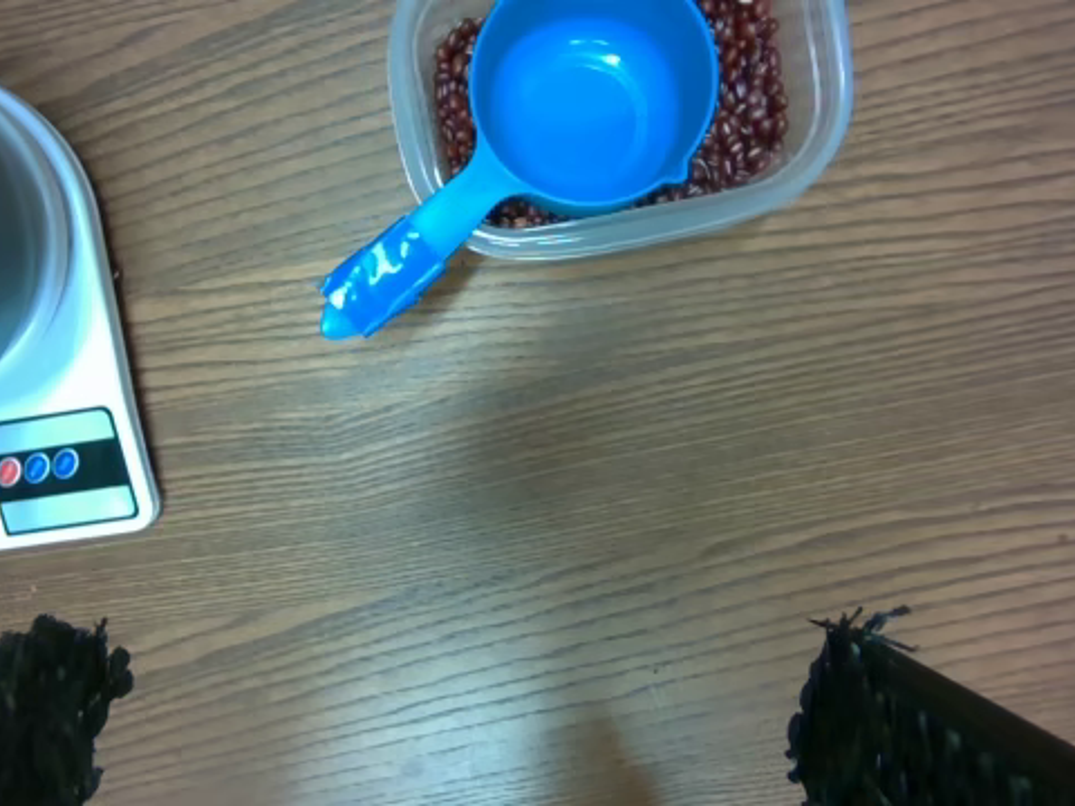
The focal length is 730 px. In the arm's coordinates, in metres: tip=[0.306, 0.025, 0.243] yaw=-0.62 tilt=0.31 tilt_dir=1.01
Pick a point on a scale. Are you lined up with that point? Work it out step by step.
Scale: pixel (88, 336)
Spot straight below the gripper: (474, 413)
Gap right in the image ≈ -0.174 m
Gap up in the image ≈ 0.035 m
Image right, in the arm's axes = (cos(yaw), sin(yaw)) = (cos(-0.62), sin(-0.62)) = (0.814, -0.581)
Image up, in the arm's axes = (-sin(yaw), cos(yaw)) = (0.581, 0.814)
Move = gap right × image right + gap up × image up = -0.174 × (0.814, -0.581) + 0.035 × (0.581, 0.814) = (-0.121, 0.130) m
New position = tip + move = (0.306, 0.025) + (-0.121, 0.130) = (0.185, 0.155) m
Distance to move = √((-0.121)² + 0.130²) = 0.178 m
Lined up (within 0.02 m)? 0.178 ≥ 0.02, so no
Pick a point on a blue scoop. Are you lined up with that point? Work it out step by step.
Blue scoop: pixel (581, 101)
Spot straight below the gripper: (474, 413)
Gap right in the image ≈ 0.041 m
Gap up in the image ≈ 0.130 m
Image right, in the arm's axes = (cos(yaw), sin(yaw)) = (cos(-0.62), sin(-0.62)) = (0.814, -0.581)
Image up, in the arm's axes = (-sin(yaw), cos(yaw)) = (0.581, 0.814)
Move = gap right × image right + gap up × image up = 0.041 × (0.814, -0.581) + 0.130 × (0.581, 0.814) = (0.109, 0.082) m
New position = tip + move = (0.306, 0.025) + (0.109, 0.082) = (0.415, 0.107) m
Distance to move = √(0.109² + 0.082²) = 0.136 m
Lined up (within 0.02 m)? 0.136 ≥ 0.02, so no
